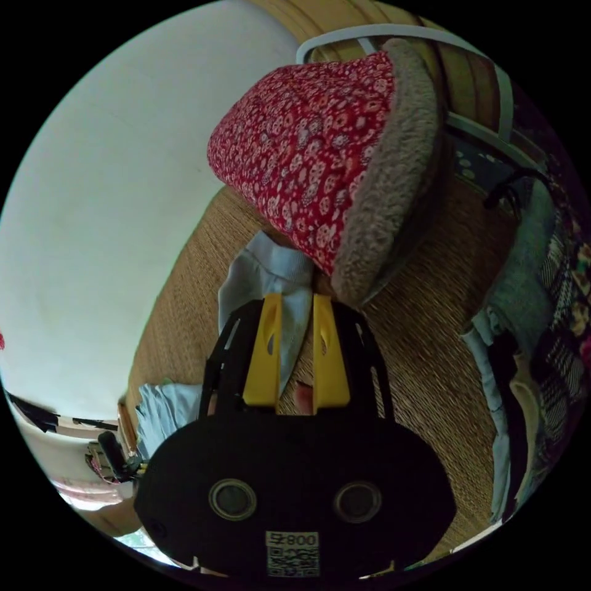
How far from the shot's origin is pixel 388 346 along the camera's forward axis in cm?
15.4

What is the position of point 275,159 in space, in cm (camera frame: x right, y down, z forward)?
(-2.0, -11.9, 11.6)

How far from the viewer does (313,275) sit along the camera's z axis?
0.653 feet

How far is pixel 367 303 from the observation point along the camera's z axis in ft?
0.56

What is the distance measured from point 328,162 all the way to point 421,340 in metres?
0.17

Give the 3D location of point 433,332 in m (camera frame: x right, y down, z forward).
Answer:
(0.131, 0.030, 0.136)

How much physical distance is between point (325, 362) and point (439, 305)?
14.6 centimetres

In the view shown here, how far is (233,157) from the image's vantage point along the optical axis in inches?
6.04

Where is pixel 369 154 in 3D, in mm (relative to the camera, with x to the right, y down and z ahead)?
(38, -79, 69)

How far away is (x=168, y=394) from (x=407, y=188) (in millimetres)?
545

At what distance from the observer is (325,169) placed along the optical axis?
0.09 m

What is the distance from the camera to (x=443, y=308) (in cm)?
13.6

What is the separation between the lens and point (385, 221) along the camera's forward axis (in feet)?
0.24

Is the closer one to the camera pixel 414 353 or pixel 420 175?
pixel 420 175

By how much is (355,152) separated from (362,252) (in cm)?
6.0

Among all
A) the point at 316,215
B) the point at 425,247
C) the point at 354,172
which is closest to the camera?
the point at 354,172

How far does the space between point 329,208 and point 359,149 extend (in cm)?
4.1

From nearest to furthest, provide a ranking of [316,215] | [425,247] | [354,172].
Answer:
[354,172] < [316,215] < [425,247]

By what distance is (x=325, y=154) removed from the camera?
0.287 feet

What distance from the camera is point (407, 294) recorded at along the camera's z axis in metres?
0.15

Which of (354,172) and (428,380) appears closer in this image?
(354,172)

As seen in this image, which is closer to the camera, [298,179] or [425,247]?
[298,179]

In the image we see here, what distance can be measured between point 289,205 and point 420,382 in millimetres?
195
